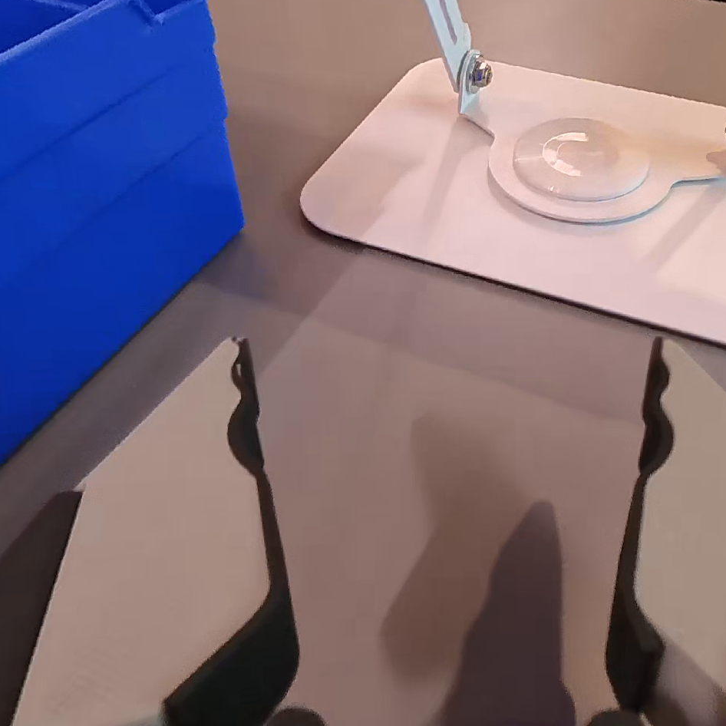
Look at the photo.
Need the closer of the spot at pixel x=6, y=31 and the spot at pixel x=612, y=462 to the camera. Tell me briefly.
That would be the spot at pixel x=612, y=462.
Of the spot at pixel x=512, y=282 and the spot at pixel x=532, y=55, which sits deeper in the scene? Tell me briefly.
The spot at pixel x=532, y=55, by depth.
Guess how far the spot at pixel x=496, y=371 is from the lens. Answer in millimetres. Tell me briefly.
About 219 mm.
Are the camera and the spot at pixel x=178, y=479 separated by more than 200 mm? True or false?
False
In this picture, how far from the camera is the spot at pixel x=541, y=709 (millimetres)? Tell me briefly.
148 mm.
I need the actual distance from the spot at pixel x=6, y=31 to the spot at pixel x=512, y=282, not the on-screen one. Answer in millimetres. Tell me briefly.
About 226 mm apart.
